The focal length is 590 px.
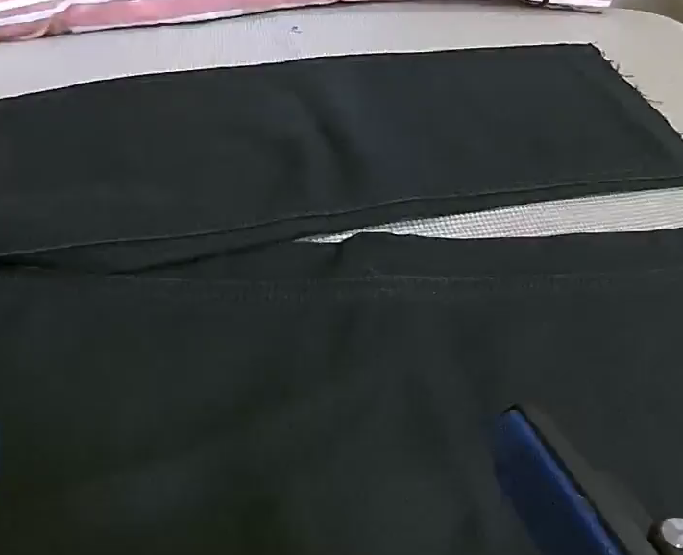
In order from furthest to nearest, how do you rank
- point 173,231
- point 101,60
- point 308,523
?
point 101,60
point 173,231
point 308,523

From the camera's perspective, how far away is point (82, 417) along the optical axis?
23.2cm

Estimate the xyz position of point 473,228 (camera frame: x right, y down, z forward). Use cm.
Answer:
(7.3, -2.6, 31.9)

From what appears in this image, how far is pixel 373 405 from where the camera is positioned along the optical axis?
0.804 ft

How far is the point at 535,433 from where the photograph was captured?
98 mm

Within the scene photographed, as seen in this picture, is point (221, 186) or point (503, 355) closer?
point (503, 355)

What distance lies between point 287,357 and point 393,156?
154 millimetres

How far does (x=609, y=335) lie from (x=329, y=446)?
0.485ft

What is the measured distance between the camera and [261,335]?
0.267m

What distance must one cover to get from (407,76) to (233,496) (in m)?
0.326

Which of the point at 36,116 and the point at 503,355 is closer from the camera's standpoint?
the point at 503,355

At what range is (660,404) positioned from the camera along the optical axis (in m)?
0.247

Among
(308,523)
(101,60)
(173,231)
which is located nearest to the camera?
(308,523)

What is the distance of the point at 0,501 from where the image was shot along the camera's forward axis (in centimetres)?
20.1

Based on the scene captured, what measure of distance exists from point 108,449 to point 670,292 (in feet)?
0.958

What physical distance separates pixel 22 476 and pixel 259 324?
0.127 m

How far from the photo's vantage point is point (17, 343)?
253 mm

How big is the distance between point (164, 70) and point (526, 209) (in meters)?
0.297

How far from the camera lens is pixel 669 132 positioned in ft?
1.303

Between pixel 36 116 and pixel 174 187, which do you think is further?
pixel 36 116

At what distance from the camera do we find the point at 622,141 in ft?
1.252

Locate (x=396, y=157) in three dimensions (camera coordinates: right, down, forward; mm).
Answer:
(34, -72, 354)

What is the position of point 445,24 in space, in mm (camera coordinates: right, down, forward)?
(100, -225, 496)
